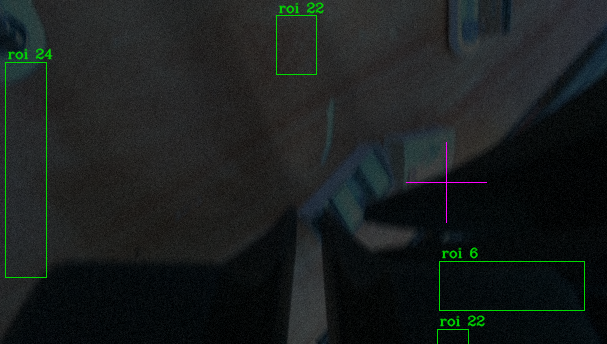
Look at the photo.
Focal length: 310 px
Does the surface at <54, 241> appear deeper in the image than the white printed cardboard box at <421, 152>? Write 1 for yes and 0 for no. 0
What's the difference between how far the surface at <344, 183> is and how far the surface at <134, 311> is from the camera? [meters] 0.126
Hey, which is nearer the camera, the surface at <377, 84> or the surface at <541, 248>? surface at <541, 248>
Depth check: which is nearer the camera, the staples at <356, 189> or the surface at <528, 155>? surface at <528, 155>
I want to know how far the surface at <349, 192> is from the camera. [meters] 0.161
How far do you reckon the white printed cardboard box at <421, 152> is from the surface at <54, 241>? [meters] 0.177
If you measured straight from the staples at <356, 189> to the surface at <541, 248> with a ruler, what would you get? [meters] 0.091
